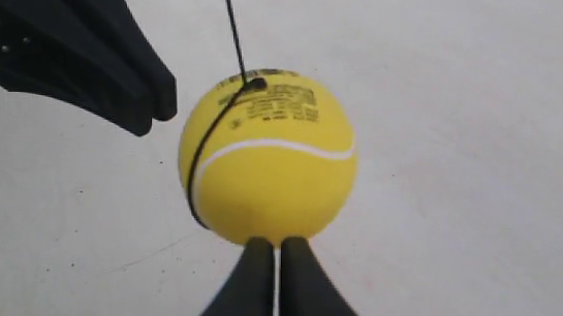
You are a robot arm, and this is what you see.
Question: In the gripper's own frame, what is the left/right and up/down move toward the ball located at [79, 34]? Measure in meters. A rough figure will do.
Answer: To line the gripper up with the ball located at [79, 34] in its own frame, it should move 0.06 m left and 0.05 m up.

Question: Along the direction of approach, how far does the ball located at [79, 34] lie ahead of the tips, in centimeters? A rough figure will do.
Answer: In the gripper's forward direction, the gap from the tips to the ball located at [79, 34] measures 6 cm.

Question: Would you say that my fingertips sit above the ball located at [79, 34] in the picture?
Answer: No.

